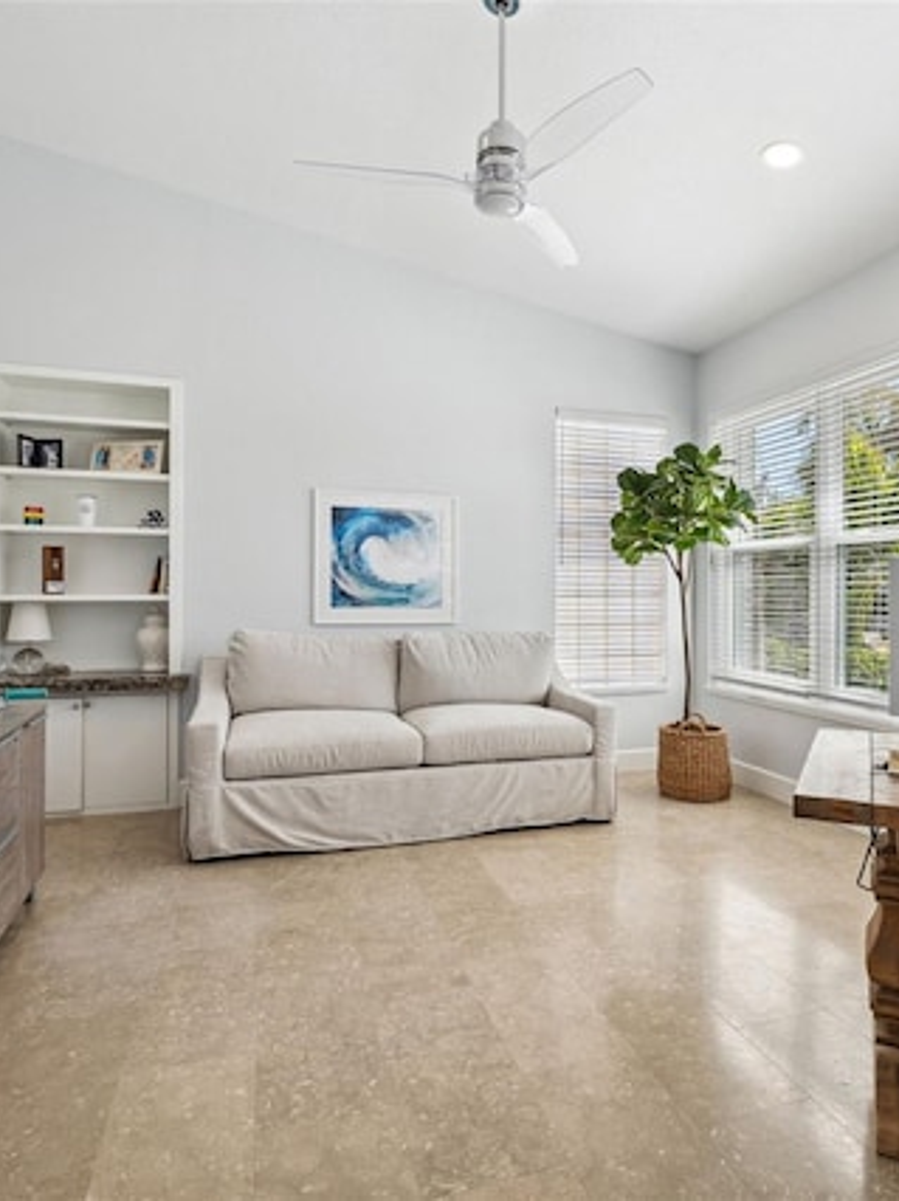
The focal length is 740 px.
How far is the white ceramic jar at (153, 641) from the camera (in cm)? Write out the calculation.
Opposite edges: (151, 611), (153, 672)
Actual span ≈ 34.5 cm
Apparent span = √((153 − 151)² + (672 − 611)²) = 61 px
Distance from the camera = focal length × actual span ÷ apparent span = 740 × 34.5 ÷ 61 = 418.5 cm
